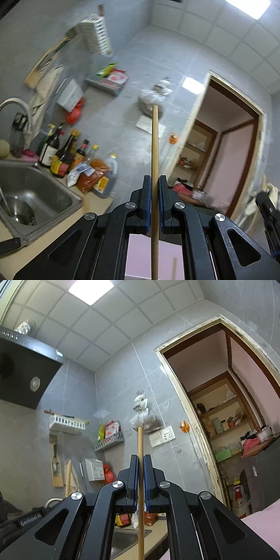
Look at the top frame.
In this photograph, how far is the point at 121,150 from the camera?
0.80 metres

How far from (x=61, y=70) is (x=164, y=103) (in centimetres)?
67.2

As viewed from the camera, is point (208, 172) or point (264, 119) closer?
point (264, 119)

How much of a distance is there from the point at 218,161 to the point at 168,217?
6.689 feet

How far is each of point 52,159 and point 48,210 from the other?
265 millimetres

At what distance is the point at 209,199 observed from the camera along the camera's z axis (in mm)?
1489

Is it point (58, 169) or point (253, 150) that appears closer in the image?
point (58, 169)

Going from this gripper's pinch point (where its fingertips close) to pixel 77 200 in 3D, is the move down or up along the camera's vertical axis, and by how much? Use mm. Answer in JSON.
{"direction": "down", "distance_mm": 214}

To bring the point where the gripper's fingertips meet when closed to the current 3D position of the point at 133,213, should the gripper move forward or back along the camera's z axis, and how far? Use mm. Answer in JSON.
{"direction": "back", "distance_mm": 51}

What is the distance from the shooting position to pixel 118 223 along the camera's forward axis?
6.5 centimetres

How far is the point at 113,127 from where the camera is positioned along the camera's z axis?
2.699ft

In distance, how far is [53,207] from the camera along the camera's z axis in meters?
0.46

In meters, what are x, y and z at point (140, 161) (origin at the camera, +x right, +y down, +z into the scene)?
(0.004, 0.131, 0.788)

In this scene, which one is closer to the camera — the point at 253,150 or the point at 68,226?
the point at 68,226

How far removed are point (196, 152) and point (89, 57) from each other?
2.11 m

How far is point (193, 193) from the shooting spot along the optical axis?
1.45m

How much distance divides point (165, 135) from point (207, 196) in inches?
53.19

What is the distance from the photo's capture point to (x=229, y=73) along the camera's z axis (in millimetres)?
923

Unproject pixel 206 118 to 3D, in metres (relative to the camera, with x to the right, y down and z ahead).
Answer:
(1.171, -0.388, 2.115)

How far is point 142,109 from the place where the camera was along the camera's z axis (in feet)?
2.66

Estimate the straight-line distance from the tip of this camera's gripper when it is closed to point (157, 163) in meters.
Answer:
0.02

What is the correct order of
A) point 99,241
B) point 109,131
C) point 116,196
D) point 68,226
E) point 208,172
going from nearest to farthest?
point 99,241 → point 68,226 → point 116,196 → point 109,131 → point 208,172

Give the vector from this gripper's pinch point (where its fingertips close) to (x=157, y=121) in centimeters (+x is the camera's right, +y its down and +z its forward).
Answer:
(0.9, -6.4, 3.6)

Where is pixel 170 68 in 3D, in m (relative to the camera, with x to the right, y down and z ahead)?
(0.225, -0.560, 0.909)

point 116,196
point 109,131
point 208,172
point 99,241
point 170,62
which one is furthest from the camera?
point 208,172

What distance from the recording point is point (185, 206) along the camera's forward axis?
0.08m

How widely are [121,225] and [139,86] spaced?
0.91 m
